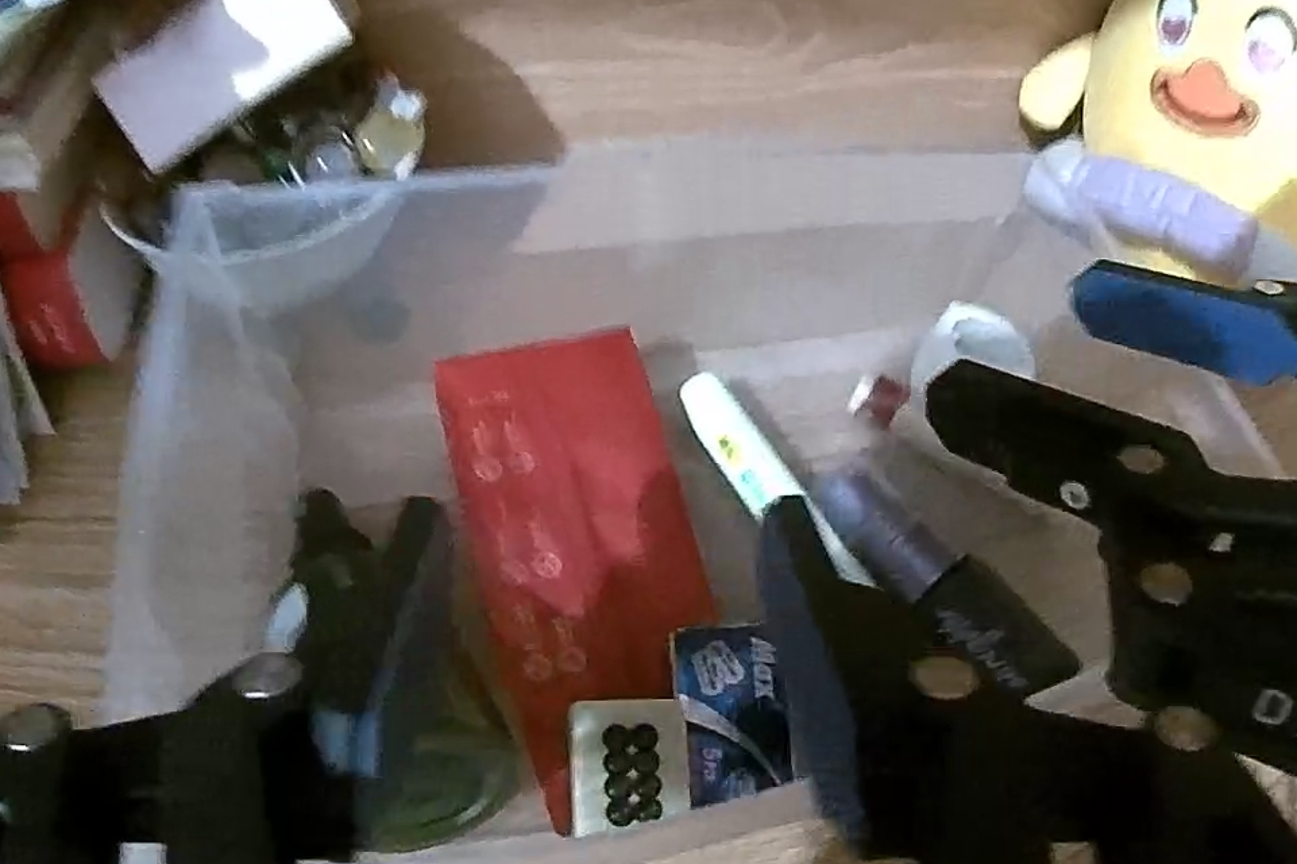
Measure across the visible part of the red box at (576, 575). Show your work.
Actual size: about 5.4 cm
Opposite edges: (482, 603), (695, 541)
Size in pixels = sqrt((695 - 482)^2 + (603 - 541)^2) = 222 px
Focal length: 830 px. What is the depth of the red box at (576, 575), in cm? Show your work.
Distance from the camera = focal length * actual size / size in pixels = 830 * 5.4 / 222 = 20.2 cm
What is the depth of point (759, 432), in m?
0.222
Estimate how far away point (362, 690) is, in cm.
7.7
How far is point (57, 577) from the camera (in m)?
0.185
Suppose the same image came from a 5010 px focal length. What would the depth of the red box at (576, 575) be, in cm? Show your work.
Distance from the camera = focal length * actual size / size in pixels = 5010 * 5.4 / 222 = 121.9 cm
